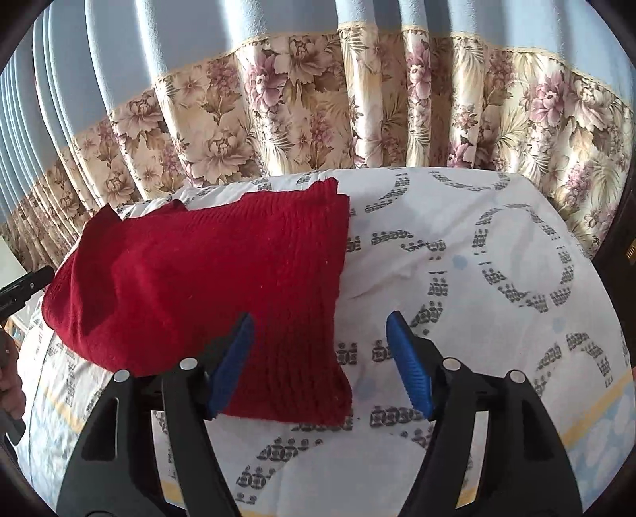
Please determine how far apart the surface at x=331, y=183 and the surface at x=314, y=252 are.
Taking depth into account, the surface at x=331, y=183 and the surface at x=314, y=252 are 113 mm apart.

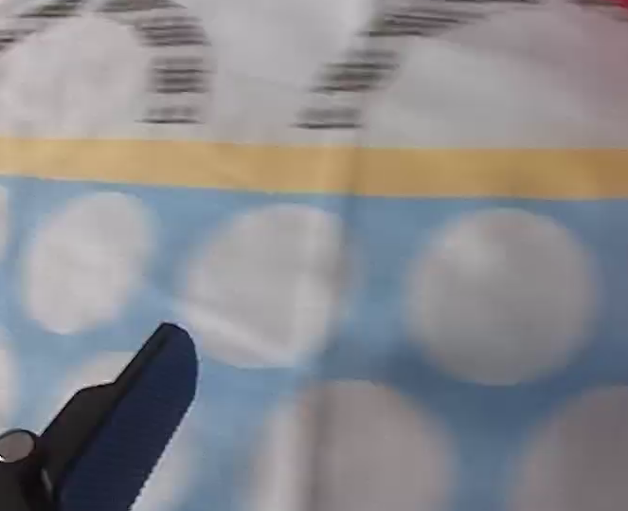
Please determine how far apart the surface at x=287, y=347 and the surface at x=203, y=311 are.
Taking depth into account, the surface at x=287, y=347 and the surface at x=203, y=311 are 26 mm apart.

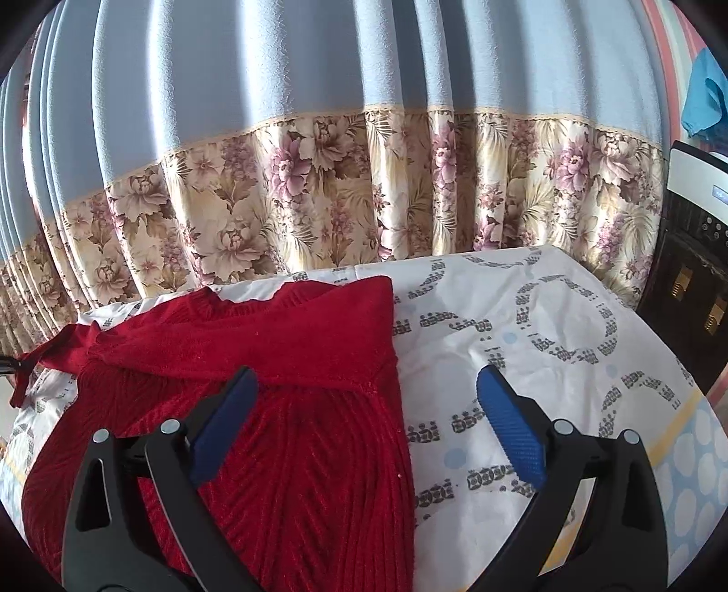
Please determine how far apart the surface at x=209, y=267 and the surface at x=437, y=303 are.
Taking depth into account, the surface at x=209, y=267 and the surface at x=437, y=303 are 493 mm apart.

